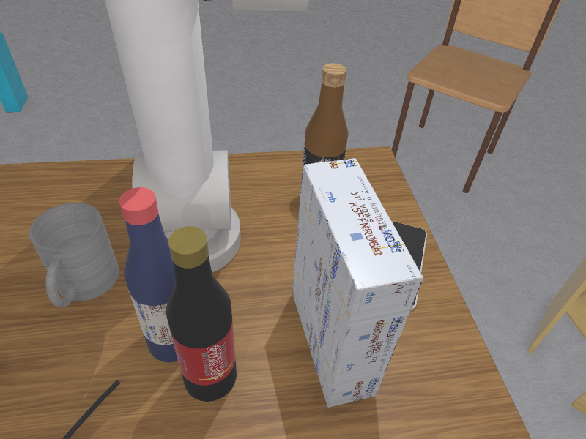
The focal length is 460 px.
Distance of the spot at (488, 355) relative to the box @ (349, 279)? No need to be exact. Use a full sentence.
The direct distance between the box @ (349, 279) and the spot at (488, 355) works out to 0.30 m.

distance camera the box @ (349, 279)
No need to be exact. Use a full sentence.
Judging by eye, the box @ (349, 279) is 0.37 m from the camera.

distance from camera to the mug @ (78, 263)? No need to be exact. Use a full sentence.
From the lens, the mug @ (78, 263) is about 0.54 m away.

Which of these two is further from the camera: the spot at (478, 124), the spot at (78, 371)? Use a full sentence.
Comparing the spot at (478, 124) with the spot at (78, 371), the object at greater depth is the spot at (478, 124).

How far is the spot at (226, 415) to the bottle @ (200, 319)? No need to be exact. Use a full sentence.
The distance separating the spot at (226, 415) and the bottle @ (200, 319) is roughly 0.16 m.

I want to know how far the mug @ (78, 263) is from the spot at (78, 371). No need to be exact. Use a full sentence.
The direct distance between the mug @ (78, 263) and the spot at (78, 371) works out to 0.12 m.

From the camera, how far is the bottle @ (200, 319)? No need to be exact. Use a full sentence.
The bottle @ (200, 319) sits 0.40 m from the camera.

